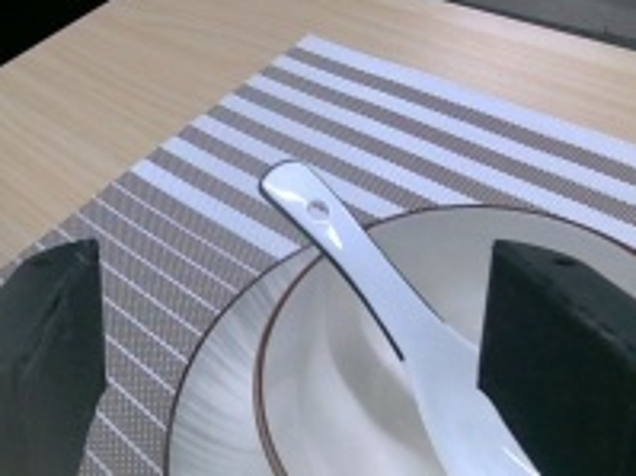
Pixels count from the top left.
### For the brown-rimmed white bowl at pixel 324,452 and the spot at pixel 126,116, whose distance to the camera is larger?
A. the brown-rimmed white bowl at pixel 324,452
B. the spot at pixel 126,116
B.

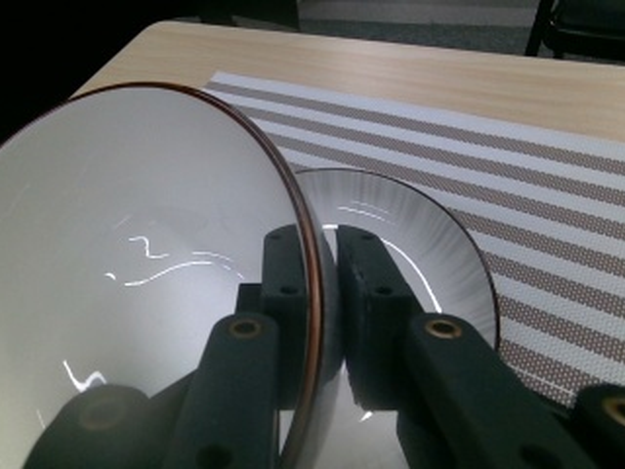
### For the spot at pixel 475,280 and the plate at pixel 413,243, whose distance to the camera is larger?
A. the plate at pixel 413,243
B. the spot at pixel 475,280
A.

